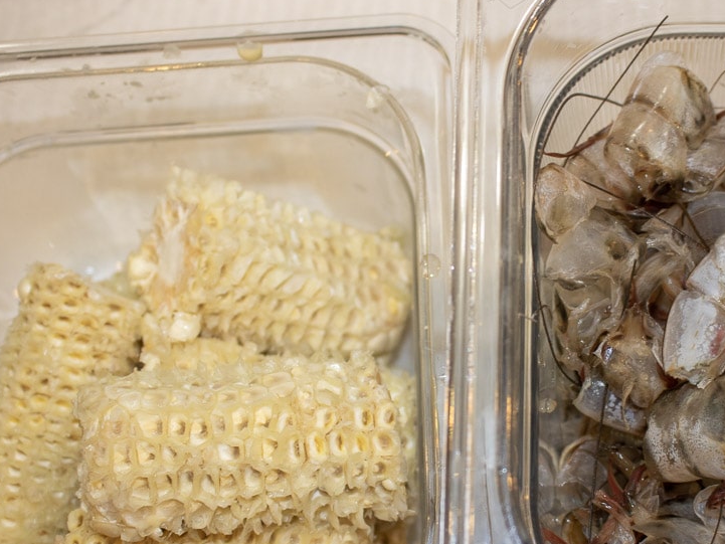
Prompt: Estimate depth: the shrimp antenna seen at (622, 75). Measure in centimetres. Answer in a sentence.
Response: The range from the camera to the shrimp antenna seen at (622, 75) is 35.1 centimetres.

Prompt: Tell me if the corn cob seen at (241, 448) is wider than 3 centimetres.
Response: yes

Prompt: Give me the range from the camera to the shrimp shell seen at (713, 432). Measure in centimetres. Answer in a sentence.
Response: The distance between the lens and the shrimp shell seen at (713, 432) is 28.1 centimetres.

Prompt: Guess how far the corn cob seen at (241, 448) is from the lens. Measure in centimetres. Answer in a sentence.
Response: In camera coordinates, the corn cob seen at (241, 448) has a depth of 30.8 centimetres.

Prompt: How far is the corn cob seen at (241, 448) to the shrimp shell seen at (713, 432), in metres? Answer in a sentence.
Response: Taking depth into account, the corn cob seen at (241, 448) and the shrimp shell seen at (713, 432) are 0.121 metres apart.

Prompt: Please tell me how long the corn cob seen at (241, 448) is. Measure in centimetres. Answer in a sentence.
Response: The actual length of the corn cob seen at (241, 448) is close to 8.3 centimetres.

